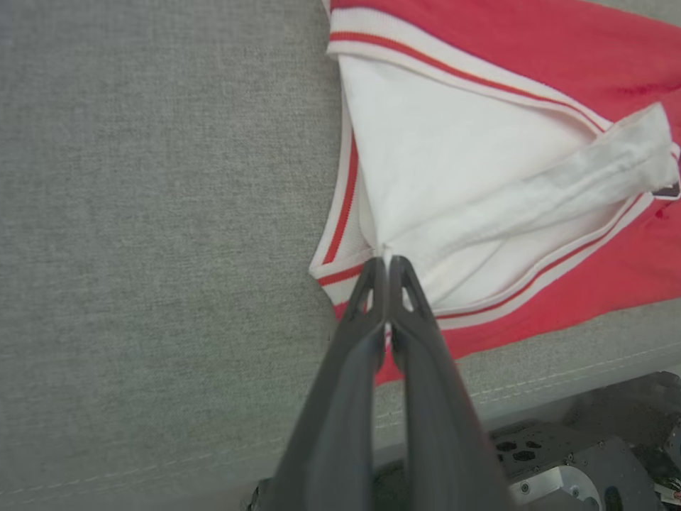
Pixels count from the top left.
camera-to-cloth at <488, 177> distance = 14.2 cm
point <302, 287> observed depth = 13.0 cm
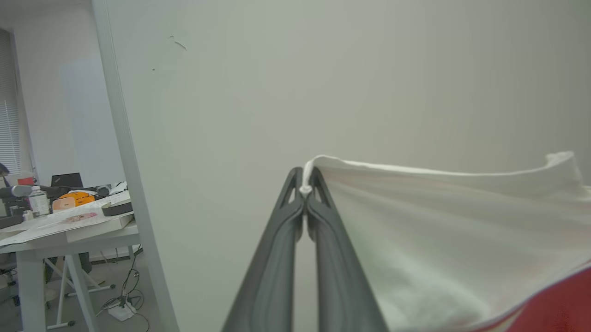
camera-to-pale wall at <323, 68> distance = 29.5 cm
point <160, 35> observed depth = 30.2 cm
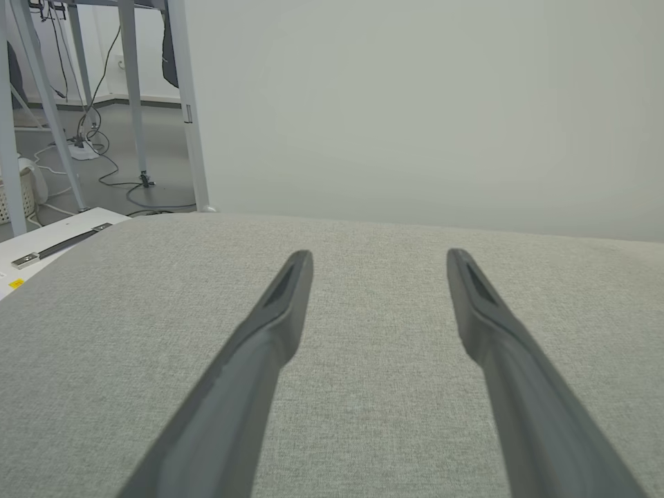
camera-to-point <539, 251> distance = 40.1 cm
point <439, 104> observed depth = 55.4 cm
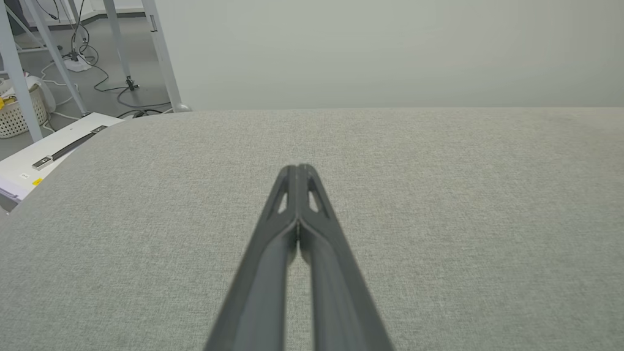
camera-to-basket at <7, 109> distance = 86.1 cm
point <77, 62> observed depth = 140.0 cm
